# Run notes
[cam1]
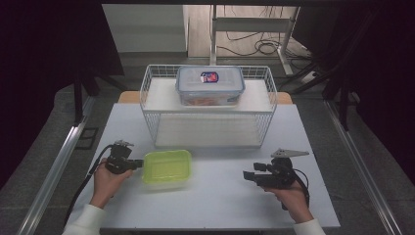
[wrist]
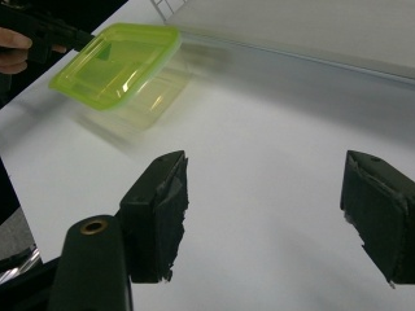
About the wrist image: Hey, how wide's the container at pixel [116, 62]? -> 11.1 centimeters.
